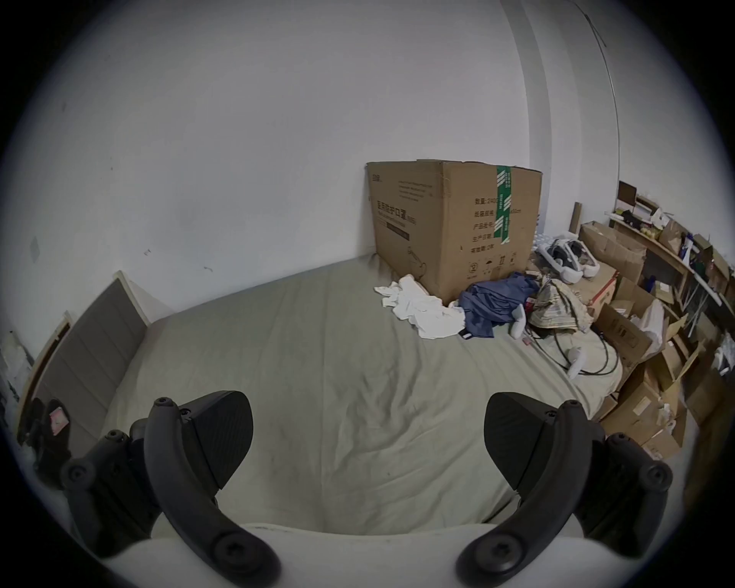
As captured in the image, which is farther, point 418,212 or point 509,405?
point 418,212

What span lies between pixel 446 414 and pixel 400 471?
0.168 m

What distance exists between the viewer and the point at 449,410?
0.442 metres

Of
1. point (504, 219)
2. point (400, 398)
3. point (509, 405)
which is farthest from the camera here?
point (504, 219)

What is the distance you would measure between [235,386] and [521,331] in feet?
2.980

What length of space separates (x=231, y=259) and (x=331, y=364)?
31.69 inches

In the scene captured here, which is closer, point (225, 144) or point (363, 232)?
point (225, 144)

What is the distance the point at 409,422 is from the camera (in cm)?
43.4

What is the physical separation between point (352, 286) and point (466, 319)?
496 mm

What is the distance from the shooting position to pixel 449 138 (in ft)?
3.335

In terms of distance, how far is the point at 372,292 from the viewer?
0.889m

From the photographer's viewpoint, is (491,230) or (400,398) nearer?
(400,398)

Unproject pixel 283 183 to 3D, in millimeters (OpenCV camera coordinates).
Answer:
(-397, -527, 898)

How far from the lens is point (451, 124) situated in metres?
0.973

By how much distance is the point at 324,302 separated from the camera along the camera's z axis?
34.01 inches

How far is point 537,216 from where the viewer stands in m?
0.695

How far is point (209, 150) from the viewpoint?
0.677 m

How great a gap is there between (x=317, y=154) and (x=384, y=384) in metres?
1.002

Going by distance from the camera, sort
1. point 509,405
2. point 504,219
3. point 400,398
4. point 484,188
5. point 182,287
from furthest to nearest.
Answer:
1. point 182,287
2. point 504,219
3. point 484,188
4. point 400,398
5. point 509,405

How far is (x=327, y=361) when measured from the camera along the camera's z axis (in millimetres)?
610

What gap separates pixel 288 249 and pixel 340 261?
0.960 ft

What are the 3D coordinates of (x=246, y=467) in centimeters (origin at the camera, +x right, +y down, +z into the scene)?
(-27.6, 39.4, 34.4)

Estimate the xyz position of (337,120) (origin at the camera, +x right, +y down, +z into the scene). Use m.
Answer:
(-0.140, -0.831, 0.814)
